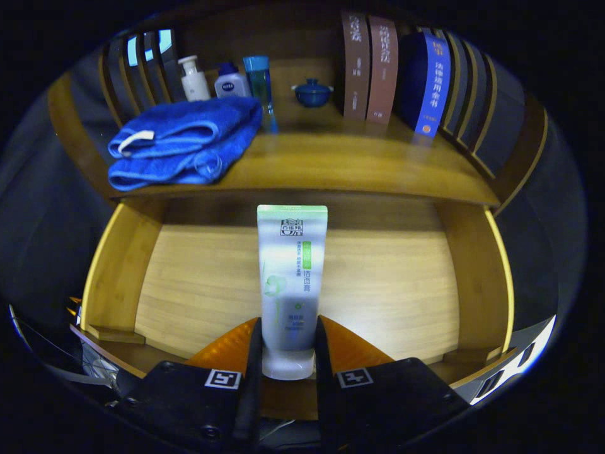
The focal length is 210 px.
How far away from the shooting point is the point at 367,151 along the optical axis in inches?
8.77

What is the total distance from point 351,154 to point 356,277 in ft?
0.57

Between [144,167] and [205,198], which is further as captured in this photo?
[205,198]

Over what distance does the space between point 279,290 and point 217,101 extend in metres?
0.27

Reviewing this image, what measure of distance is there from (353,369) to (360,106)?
0.35 m

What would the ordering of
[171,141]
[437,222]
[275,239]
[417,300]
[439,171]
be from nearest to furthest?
[275,239] → [171,141] → [439,171] → [417,300] → [437,222]

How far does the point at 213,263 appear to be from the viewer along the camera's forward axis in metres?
0.26

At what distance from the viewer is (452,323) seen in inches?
8.30

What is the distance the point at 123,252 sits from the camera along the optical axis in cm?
20.2

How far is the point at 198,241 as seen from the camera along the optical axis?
0.28 meters

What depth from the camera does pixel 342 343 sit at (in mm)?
90

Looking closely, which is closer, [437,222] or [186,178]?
[186,178]

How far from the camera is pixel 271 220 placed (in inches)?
4.15

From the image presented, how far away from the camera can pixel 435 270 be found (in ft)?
0.84

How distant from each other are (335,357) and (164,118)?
0.31 meters

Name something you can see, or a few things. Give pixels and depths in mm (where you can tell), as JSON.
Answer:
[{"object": "tall blue bottle", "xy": [259, 81]}, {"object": "folded blue towel", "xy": [184, 148], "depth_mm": 165}, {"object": "blue lidded bowl", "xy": [312, 93], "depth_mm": 280}, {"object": "open wooden drawer", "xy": [386, 284], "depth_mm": 251}, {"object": "white pump bottle", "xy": [193, 78]}, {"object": "small white bottle", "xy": [232, 82]}]

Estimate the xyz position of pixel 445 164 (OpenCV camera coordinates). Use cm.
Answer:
(19.1, -9.7, 21.4)

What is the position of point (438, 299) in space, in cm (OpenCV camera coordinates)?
(19.9, 11.7, 23.3)
